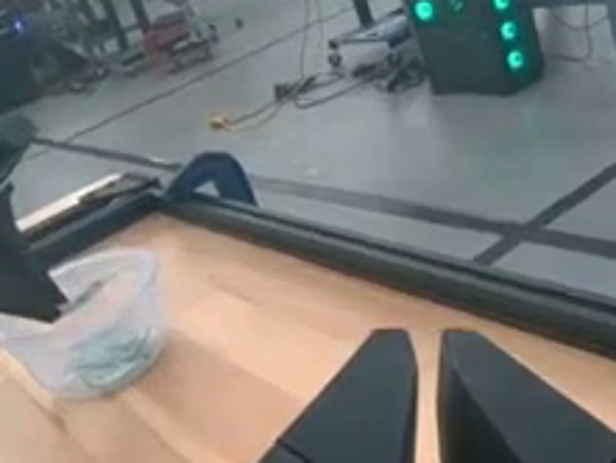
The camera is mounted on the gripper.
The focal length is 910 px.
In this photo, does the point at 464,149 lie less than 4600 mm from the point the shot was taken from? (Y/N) Y
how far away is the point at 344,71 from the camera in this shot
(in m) Looks like 4.577 m.
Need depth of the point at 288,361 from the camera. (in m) 0.517 m.
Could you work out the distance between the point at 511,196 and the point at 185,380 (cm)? That's roughly 242.4 cm.
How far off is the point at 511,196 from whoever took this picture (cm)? Looks like 283.9 cm.
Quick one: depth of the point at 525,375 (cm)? Estimated at 8.9 cm.
